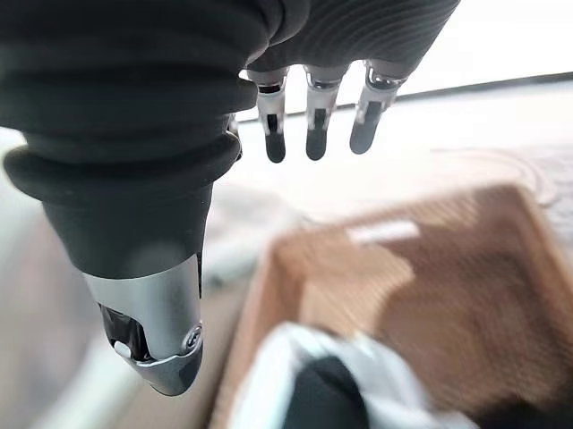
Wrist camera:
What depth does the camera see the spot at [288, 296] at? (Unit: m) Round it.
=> Around 0.40 metres.
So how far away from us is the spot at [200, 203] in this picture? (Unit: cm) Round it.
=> Approximately 7 centimetres.
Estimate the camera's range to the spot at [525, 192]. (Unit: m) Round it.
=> That's 0.25 metres.
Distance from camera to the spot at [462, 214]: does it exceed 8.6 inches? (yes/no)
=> yes
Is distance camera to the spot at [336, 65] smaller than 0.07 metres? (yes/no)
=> no
